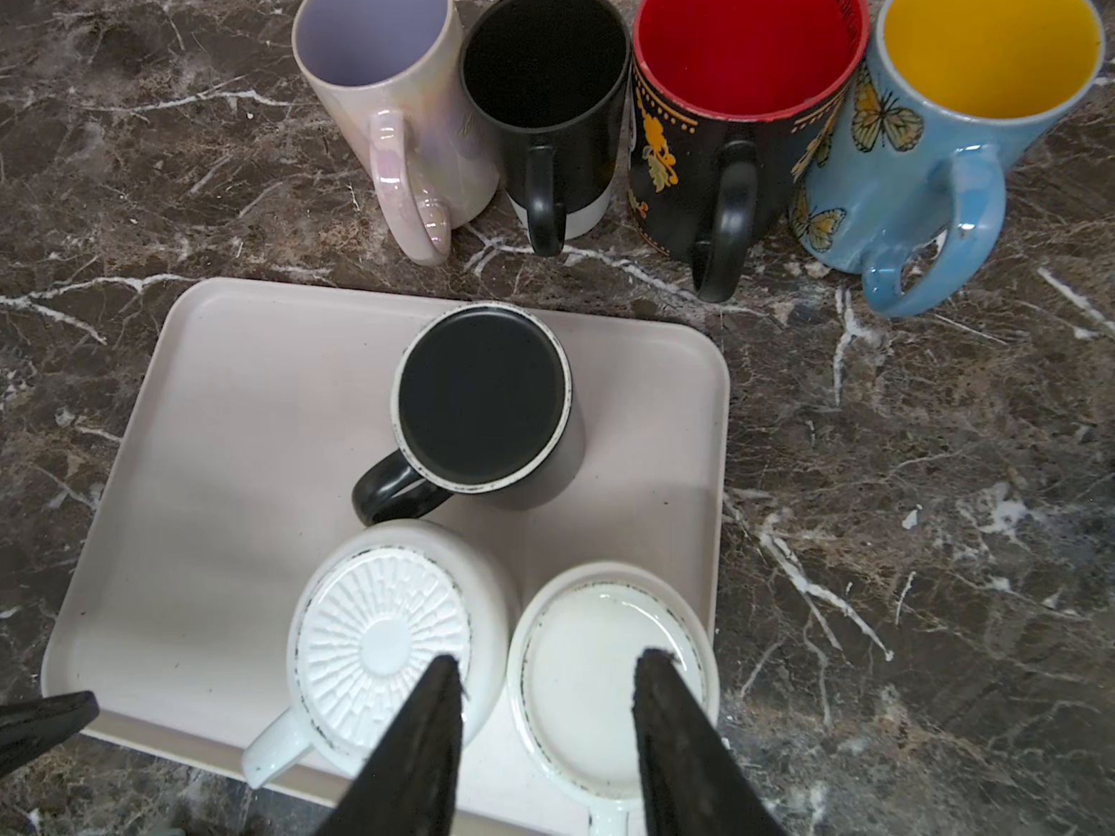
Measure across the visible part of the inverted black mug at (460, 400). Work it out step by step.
Real size ≈ 7.7 cm
Opposite edges: (451, 310), (471, 494)
Apparent size = √((471 - 451)² + (494 - 310)²) = 185 px
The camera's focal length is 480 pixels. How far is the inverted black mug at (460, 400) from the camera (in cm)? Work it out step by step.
Distance = focal length · real size / apparent size = 480 · 7.7 / 185 = 20.0 cm
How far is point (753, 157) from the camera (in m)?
0.213
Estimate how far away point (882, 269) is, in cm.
26.4
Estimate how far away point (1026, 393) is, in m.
0.267
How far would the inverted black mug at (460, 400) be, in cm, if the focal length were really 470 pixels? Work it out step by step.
Distance = focal length · real size / apparent size = 470 · 7.7 / 185 = 19.6 cm
